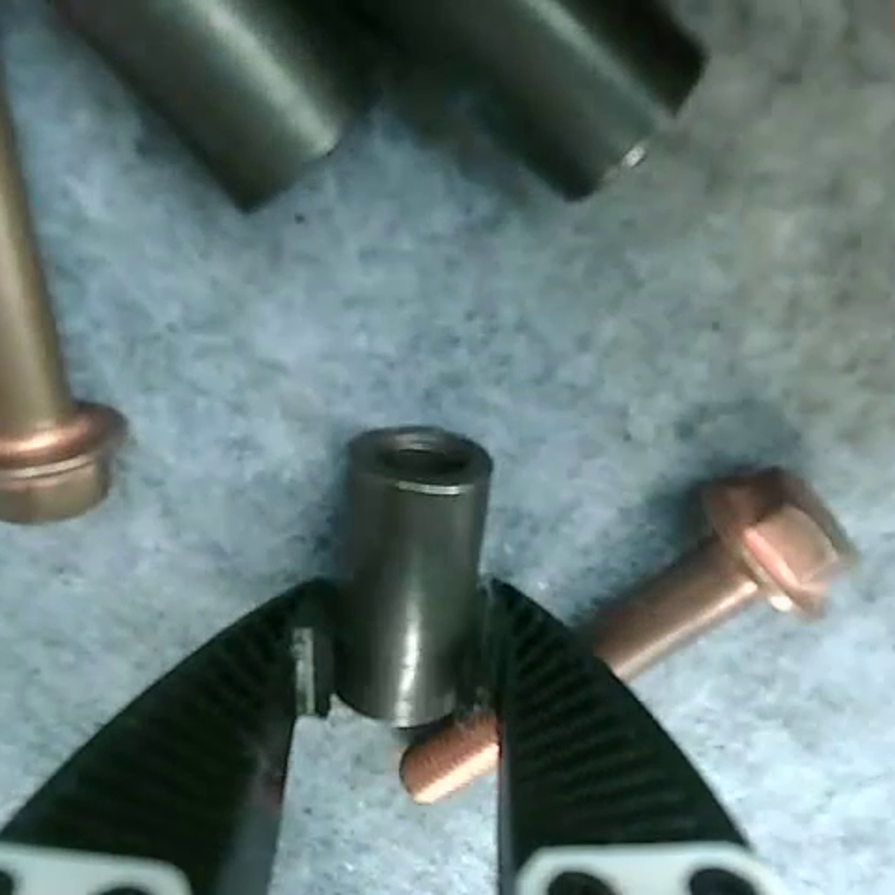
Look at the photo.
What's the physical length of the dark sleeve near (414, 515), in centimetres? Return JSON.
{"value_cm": 4.0}
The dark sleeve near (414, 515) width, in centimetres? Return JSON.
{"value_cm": 1.8}
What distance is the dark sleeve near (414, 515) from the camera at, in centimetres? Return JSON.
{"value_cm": 9.7}
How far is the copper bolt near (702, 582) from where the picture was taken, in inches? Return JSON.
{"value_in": 4.1}
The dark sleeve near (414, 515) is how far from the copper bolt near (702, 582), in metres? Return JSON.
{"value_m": 0.037}
